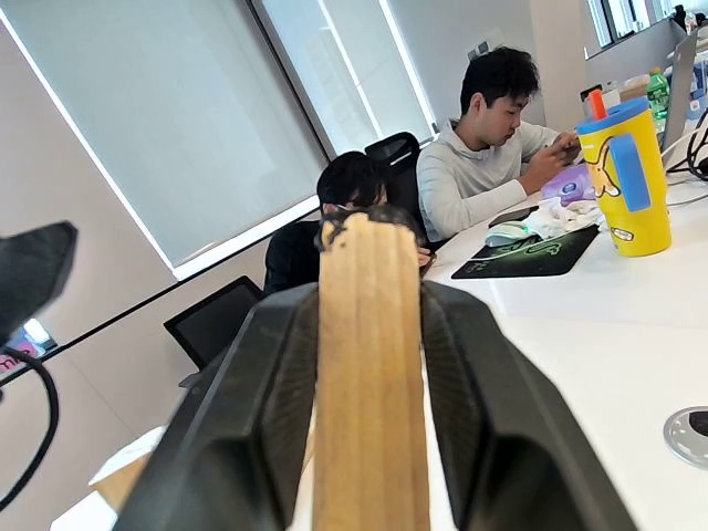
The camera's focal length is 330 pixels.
Camera distance of the point at [406, 268]? Round it. Write numbers in words.
Four inches
Tell me the distance between the point at [365, 489] and the point at [416, 394]. Round it. Write numbers in words.
One inch
In this picture, how far from the camera is the point at [505, 264]? Round it. Write numbers in words.
Twenty-seven inches
Please report the distance between the lens and the point at [403, 270]. Round it. Write numbers in words.
Four inches
How much is the distance from the point at [505, 264] to the point at [403, 270]? Round it. Write numbers in words.
Twenty-five inches
the depth at the point at [365, 489]? Round it. Write numbers in words.
Three inches
How far back from the lens is the point at [156, 243]? Round it. Write numbers in words.
Sixty inches
